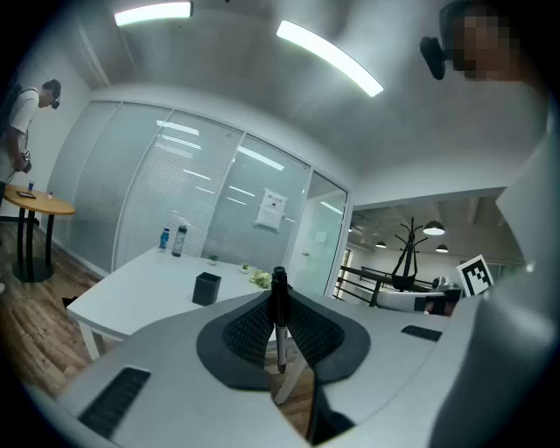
What's the distance from my viewpoint to the dark marker at pixel (278, 325)?
10 cm

How far is the spot at pixel (366, 213) from where the picture was taken?
389 cm

what is distance of the spot at pixel (197, 248) to the camera
135 cm

Determine whether the spot at pixel (327, 235) is positioned farther from the camera than the spot at pixel (379, 249).
No

Let me know the depth of the spot at pixel (258, 196).
166 cm

Taking depth into account, what's the distance between the dark marker at pixel (278, 325) and the spot at pixel (327, 235)?
246 cm

Has the spot at pixel (290, 210) got more than 100 cm of space between it and the camera?
Yes

How far does the spot at pixel (332, 287) lie from the point of view of this shot?
209 cm

